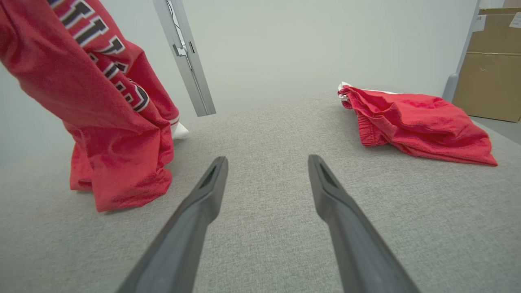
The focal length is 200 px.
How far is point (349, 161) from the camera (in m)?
0.253
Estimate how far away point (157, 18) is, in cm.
59.3
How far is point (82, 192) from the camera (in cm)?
28.4
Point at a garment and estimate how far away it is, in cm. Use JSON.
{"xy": [84, 71], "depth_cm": 16.1}
